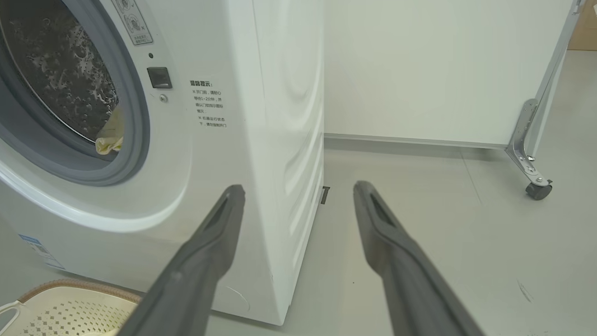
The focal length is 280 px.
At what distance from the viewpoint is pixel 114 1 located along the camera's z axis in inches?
9.70

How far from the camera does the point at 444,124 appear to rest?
83.2 centimetres

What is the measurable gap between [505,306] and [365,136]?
1.794 ft

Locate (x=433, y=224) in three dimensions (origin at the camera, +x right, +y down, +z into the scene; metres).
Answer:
(0.350, 0.146, 0.713)

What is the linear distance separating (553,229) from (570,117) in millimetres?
767

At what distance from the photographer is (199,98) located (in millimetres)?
262

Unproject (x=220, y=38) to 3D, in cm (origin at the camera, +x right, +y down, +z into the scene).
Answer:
(-6.4, -10.7, 22.5)

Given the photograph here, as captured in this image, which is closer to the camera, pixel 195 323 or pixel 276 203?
pixel 195 323

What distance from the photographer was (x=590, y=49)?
172.0cm

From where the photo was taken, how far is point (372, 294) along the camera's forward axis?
1.881 ft

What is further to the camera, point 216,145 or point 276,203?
point 276,203

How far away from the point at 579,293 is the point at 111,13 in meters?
0.902

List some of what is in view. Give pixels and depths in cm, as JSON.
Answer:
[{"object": "castor", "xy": [537, 190], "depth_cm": 74.6}, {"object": "white partition", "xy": [435, 44], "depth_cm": 72.0}]

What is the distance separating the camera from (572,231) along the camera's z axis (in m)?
0.666

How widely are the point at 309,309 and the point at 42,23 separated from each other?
72.6cm

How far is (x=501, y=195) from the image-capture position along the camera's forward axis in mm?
785

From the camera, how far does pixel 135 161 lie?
365 millimetres

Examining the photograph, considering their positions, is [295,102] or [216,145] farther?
[295,102]
